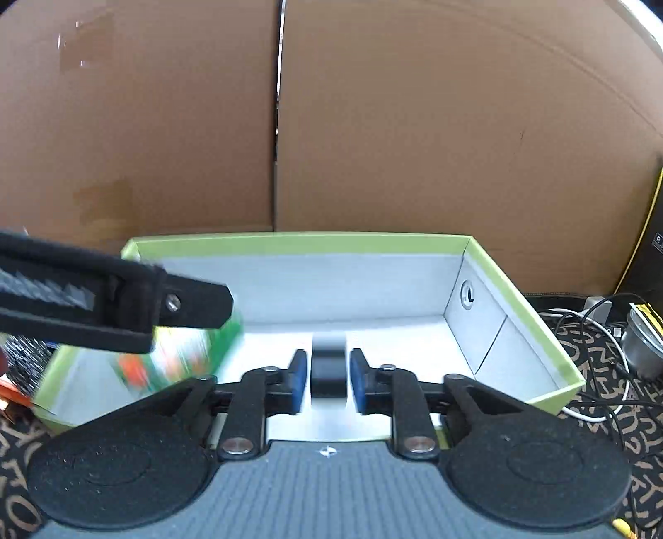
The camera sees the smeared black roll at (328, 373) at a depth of 124 mm.
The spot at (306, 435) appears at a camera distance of 183 mm.
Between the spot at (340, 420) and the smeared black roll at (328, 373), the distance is 90 mm.
